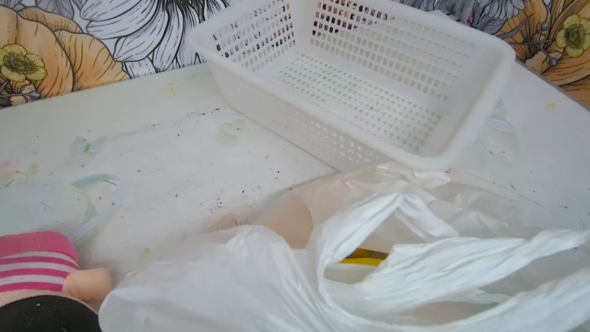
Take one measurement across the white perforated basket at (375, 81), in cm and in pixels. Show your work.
Real size: about 35.4 cm
Edge pixels: (193, 29), (483, 123)
Size in pixels = sqrt((483 - 193)^2 + (123 - 29)^2) = 305 px
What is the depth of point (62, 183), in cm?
39.5
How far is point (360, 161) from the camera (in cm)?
34.9
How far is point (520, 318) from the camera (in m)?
0.139
